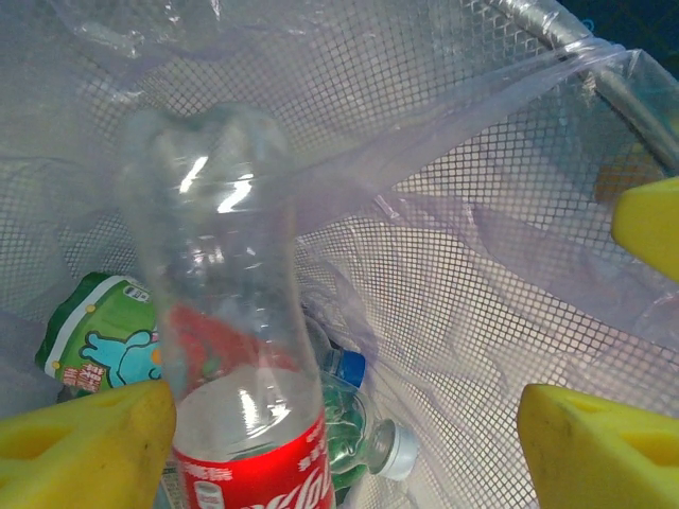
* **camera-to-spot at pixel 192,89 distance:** 167 millimeters
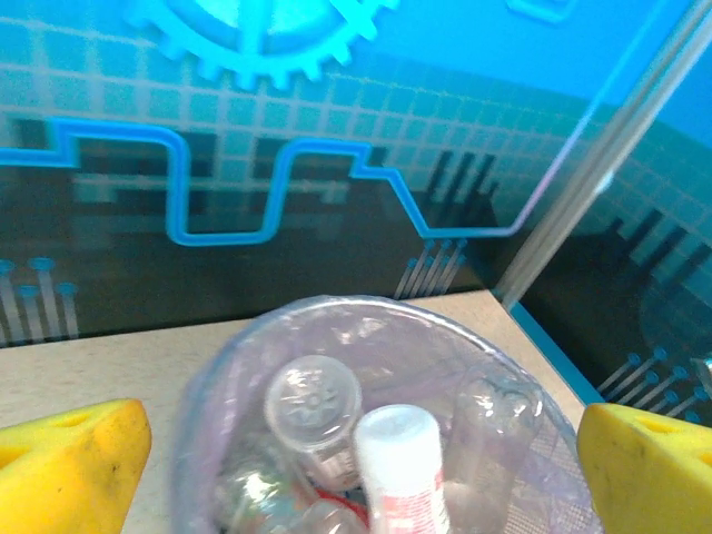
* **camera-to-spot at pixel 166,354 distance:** 568 millimeters
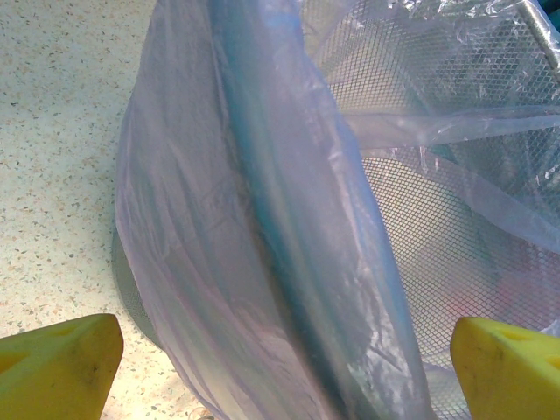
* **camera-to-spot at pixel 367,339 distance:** 71 millimeters
